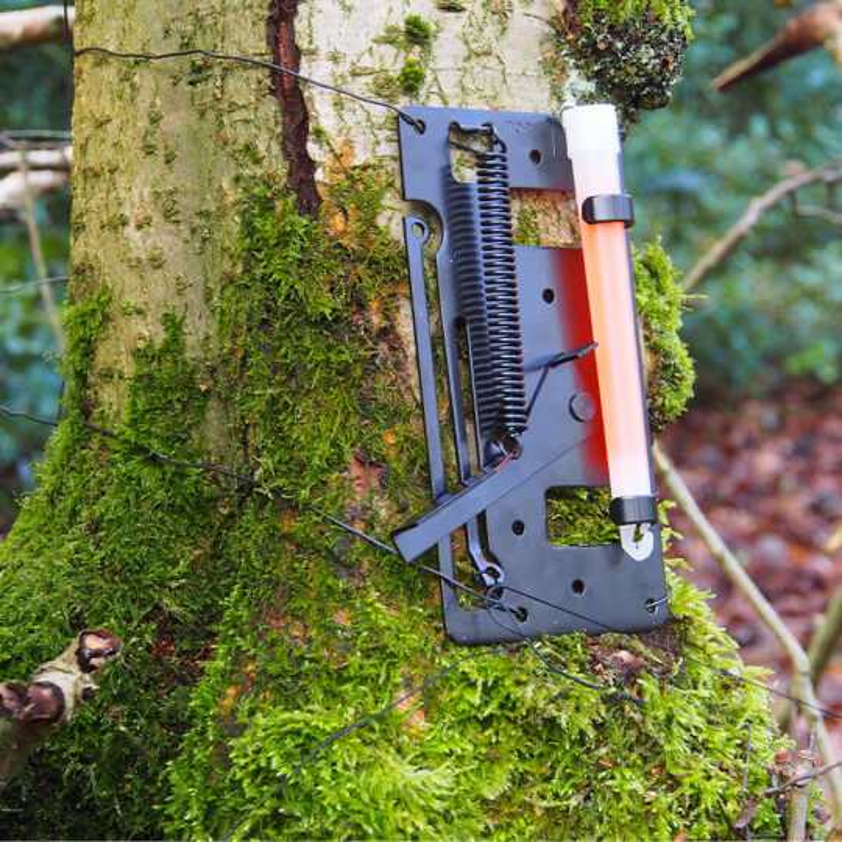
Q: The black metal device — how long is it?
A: 172 mm
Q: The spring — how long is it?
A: 102 mm
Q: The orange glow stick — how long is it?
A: 150 mm
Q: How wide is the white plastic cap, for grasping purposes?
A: 19 mm
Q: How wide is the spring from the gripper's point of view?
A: 11 mm
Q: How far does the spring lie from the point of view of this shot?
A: 406 mm
